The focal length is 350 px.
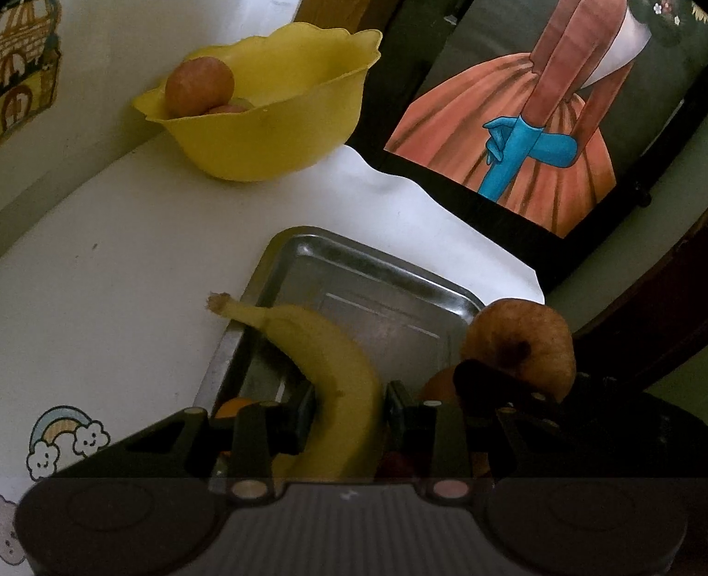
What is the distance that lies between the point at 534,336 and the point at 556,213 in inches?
32.05

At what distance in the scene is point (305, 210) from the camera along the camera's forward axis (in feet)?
1.017

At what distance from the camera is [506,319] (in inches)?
5.99

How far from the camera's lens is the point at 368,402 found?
13.8cm

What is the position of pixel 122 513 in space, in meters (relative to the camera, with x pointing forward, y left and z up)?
(0.041, 0.042, -0.040)

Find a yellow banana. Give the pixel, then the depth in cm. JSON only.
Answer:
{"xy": [328, 369], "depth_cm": 15.1}

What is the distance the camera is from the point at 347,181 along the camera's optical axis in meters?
0.366

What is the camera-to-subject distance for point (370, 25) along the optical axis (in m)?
0.373

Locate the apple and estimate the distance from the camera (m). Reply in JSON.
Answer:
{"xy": [518, 346], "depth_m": 0.145}

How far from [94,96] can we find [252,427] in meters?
0.283

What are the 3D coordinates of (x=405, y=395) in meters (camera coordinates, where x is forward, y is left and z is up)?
(0.126, -0.020, -0.041)

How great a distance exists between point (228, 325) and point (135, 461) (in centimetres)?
13.9

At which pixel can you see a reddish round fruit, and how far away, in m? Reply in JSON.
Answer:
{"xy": [199, 86], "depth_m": 0.230}

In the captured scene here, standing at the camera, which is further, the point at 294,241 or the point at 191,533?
the point at 294,241

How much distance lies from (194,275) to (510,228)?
0.814 metres

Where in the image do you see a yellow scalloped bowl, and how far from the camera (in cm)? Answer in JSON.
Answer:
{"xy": [273, 123], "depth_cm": 20.9}

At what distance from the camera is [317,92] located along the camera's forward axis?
198 mm

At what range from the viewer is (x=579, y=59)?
46.3cm

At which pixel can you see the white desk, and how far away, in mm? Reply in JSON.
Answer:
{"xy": [115, 272], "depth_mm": 193}

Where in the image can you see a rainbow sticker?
(65, 439)

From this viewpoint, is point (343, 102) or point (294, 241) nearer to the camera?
point (343, 102)

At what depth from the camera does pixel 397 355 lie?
0.805 feet

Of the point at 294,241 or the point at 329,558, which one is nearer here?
the point at 329,558
